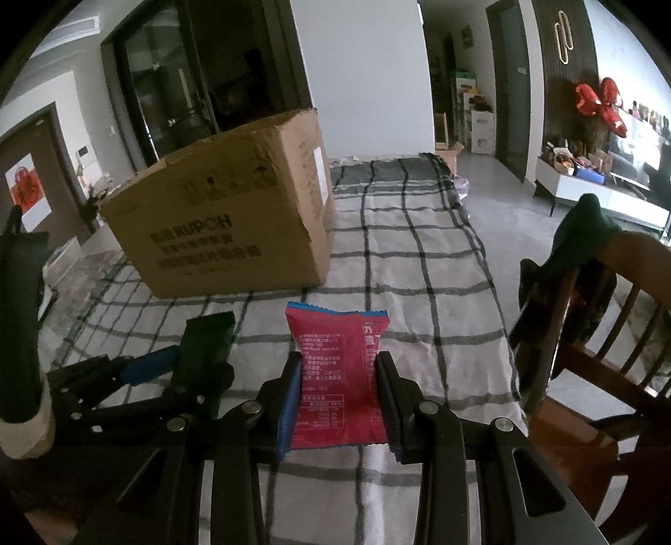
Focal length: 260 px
[request] From where this photo was taken, how far away is the red packet @ (340, 377), in metres?
[reply] 0.110
[request] In terms of distance to the camera, which is greater: pixel (269, 497) or pixel (448, 83)?
[reply] pixel (448, 83)
[request] What depth does the camera see pixel (235, 182) at, in metres?
[reply] 0.166
[request] Find out if pixel (477, 342) is farther than 0.1 metres from the camera
Return a boolean.
[reply] true
[request] For pixel (167, 196) and pixel (174, 124), whose distance to the camera is larger?
[reply] pixel (174, 124)
[request] Depth estimate for pixel (312, 129), please. Answer in metres.
[reply] 0.210
